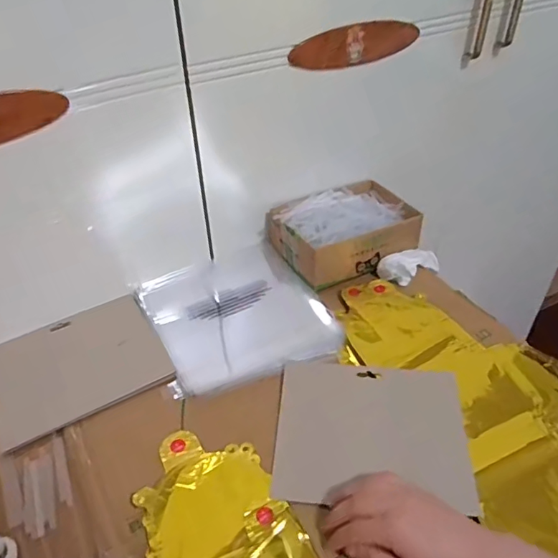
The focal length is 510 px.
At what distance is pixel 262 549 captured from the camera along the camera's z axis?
0.438 meters

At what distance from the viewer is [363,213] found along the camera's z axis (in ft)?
2.397

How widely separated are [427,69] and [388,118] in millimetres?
165

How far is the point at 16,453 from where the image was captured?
20.59 inches

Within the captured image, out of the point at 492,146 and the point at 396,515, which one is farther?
the point at 492,146

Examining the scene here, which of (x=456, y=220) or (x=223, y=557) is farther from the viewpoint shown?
(x=456, y=220)

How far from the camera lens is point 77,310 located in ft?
2.214

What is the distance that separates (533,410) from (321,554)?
279 millimetres

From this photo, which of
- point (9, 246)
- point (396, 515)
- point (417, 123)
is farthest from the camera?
point (417, 123)

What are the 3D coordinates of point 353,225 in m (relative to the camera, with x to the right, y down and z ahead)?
(0.107, -0.077, 0.731)

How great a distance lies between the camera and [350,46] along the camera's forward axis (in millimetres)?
655

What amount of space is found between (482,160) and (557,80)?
0.272m

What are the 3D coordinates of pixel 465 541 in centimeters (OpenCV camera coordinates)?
(15.0, 21.2, 40.9)

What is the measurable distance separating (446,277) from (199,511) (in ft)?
4.113

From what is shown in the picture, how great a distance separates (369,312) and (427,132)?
3.048 ft

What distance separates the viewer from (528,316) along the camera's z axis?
4.854ft

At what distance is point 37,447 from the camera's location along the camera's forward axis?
1.732 ft

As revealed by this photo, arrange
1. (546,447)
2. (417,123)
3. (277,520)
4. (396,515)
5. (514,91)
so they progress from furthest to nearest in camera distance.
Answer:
(417,123)
(514,91)
(546,447)
(277,520)
(396,515)

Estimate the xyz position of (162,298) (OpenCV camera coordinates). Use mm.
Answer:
(-166, 28, 721)

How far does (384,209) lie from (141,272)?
0.358 m

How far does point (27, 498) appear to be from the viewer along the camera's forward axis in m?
0.487

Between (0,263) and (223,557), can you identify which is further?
(0,263)

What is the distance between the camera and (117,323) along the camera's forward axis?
67.3 centimetres
